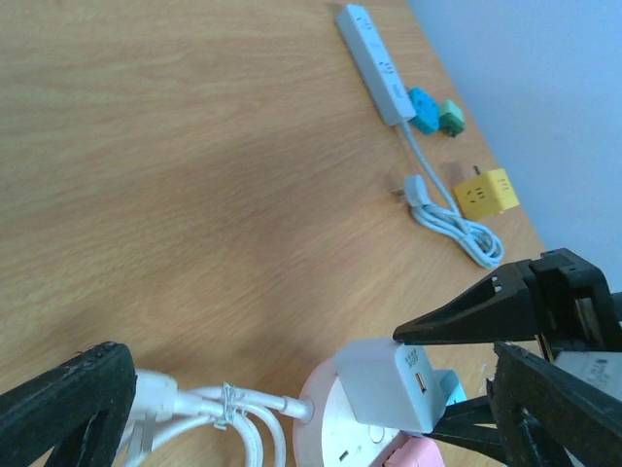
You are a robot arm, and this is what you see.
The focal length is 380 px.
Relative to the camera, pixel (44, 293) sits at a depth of 22 centimetres.
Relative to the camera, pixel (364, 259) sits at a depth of 40 centimetres.
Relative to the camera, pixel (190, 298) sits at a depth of 27 centimetres.
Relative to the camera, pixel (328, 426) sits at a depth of 23 centimetres.
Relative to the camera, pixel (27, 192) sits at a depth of 24 centimetres.
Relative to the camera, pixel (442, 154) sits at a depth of 58 centimetres.
